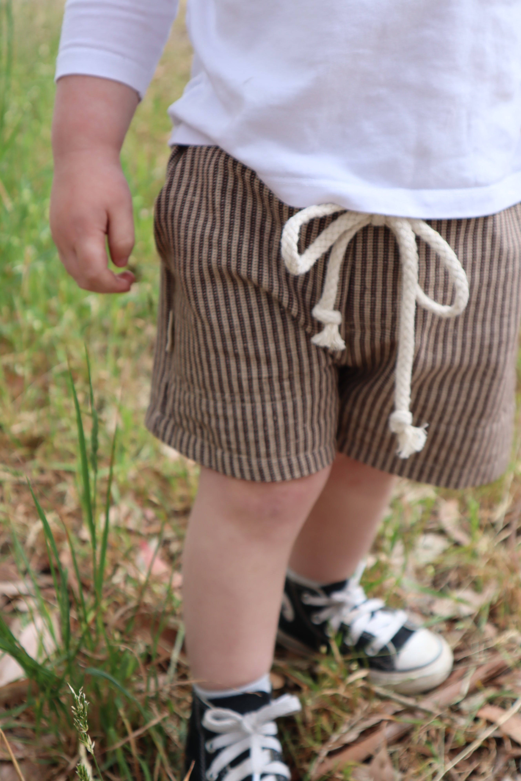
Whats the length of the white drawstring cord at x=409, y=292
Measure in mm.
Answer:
About 155mm.
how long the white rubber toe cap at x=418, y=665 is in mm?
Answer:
About 63mm.
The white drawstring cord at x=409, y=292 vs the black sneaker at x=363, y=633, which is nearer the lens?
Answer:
The white drawstring cord.
